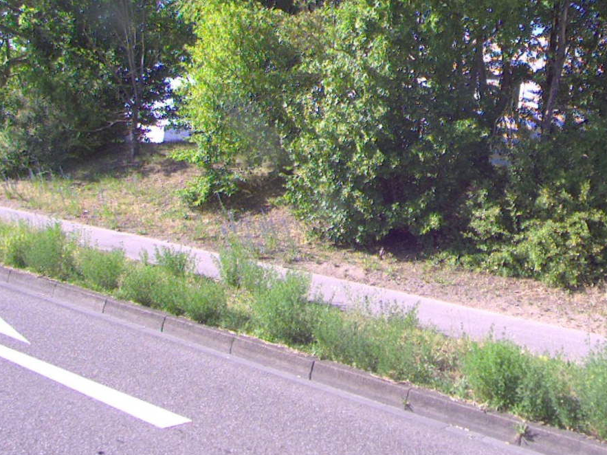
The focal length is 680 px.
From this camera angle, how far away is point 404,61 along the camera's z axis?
10444 mm

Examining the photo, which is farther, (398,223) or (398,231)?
(398,231)

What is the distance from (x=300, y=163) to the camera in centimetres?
1286

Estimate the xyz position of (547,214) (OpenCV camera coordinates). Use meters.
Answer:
(3.90, -0.20, 10.41)

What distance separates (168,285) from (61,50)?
1739 cm

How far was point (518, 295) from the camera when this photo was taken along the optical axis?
9816 millimetres

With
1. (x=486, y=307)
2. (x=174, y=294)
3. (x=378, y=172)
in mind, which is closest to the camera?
(x=174, y=294)

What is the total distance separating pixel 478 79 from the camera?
46.2 feet

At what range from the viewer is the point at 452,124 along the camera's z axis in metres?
11.9

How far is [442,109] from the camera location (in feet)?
37.3

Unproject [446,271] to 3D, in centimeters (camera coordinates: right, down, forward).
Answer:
(239, 70, 1110)

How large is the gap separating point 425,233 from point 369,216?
1023 mm

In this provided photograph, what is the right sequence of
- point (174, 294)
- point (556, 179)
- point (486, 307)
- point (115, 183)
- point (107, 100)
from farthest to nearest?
point (107, 100) → point (115, 183) → point (556, 179) → point (486, 307) → point (174, 294)

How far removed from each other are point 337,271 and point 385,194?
1773mm

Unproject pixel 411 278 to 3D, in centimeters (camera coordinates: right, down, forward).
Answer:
(175, 79, 1079)

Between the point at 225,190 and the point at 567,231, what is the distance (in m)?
7.73

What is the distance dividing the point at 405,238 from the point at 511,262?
8.25ft

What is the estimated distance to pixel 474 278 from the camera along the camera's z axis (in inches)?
418

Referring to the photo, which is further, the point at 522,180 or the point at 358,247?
the point at 358,247

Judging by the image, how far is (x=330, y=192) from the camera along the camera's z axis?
38.8ft

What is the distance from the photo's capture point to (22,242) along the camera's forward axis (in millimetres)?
9652

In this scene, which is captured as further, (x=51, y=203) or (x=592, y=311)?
(x=51, y=203)

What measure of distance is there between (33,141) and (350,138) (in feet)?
41.2
